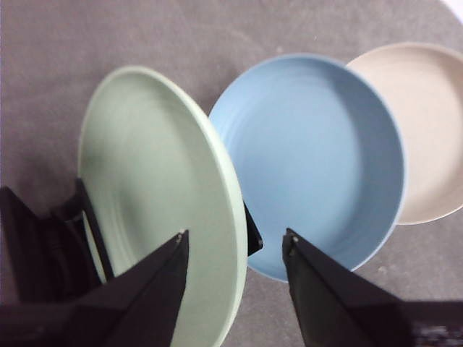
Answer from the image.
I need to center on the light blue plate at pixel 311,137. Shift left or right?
Easy: right.
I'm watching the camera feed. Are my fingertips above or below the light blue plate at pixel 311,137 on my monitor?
In the picture, the fingertips are below the light blue plate at pixel 311,137.
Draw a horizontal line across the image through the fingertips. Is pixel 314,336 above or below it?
In the image, pixel 314,336 is below the fingertips.
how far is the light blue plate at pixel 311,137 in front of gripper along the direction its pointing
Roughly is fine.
18 cm ahead.
